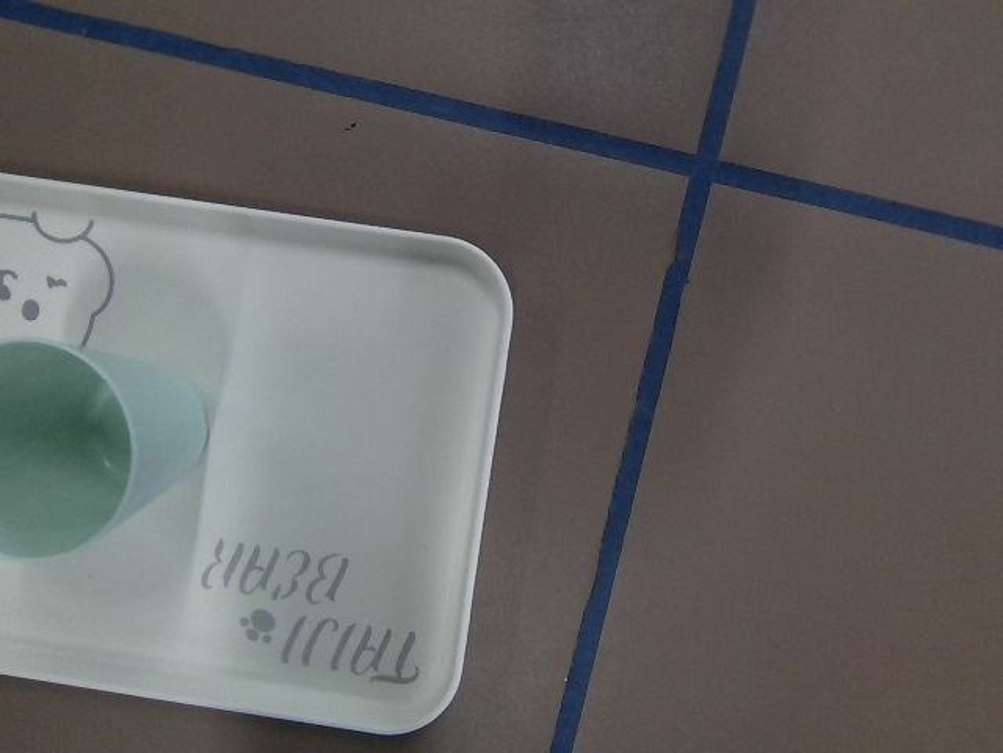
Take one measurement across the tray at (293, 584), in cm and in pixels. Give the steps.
Actual size ≈ 22.3 cm
Opposite edges: (191, 703), (261, 212)
Size in pixels = sqrt((261 - 191)^2 + (703 - 212)^2) = 496 px
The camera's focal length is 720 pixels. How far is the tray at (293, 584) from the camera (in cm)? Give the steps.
Distance = focal length * actual size / size in pixels = 720 * 22.3 / 496 = 32.4 cm
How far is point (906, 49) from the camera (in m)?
0.324
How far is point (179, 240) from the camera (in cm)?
32.7
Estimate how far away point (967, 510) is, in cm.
32.8
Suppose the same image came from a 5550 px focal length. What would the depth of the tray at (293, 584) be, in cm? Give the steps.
Distance = focal length * actual size / size in pixels = 5550 * 22.3 / 496 = 249.5 cm
